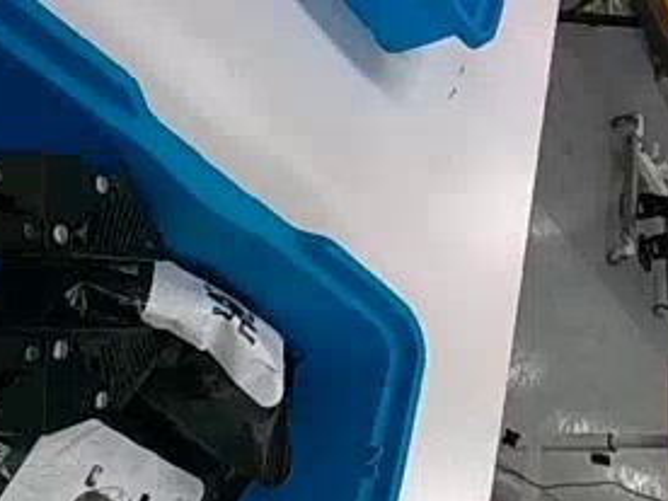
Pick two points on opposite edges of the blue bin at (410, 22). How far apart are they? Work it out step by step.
True span ≈ 9.1 cm
Edge pixels: (366, 26), (497, 26)
Span in pixels = 497 - 366 = 131 px
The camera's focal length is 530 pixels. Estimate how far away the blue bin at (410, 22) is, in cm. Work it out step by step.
Depth = focal length × true span / span in pixels = 530 × 9.1 / 131 = 36.8 cm
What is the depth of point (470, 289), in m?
0.424
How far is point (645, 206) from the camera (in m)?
2.847
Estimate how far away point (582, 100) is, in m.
2.884
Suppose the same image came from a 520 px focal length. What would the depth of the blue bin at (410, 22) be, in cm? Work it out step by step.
Depth = focal length × true span / span in pixels = 520 × 9.1 / 131 = 36.1 cm
